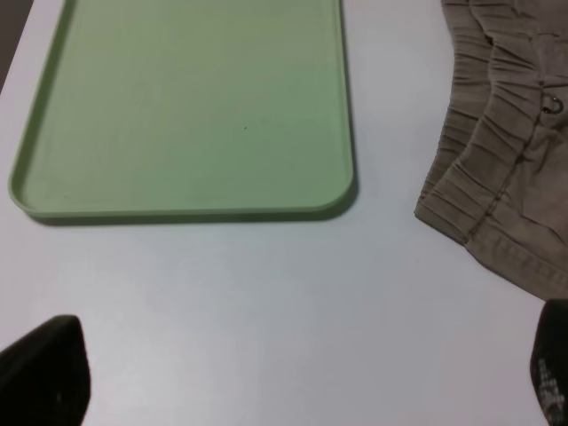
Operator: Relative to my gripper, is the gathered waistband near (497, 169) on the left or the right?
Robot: right
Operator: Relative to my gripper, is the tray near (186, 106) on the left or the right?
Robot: left
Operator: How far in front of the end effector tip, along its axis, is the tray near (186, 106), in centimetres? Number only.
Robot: 36.1
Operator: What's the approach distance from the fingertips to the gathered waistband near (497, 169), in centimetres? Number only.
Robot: 28.0
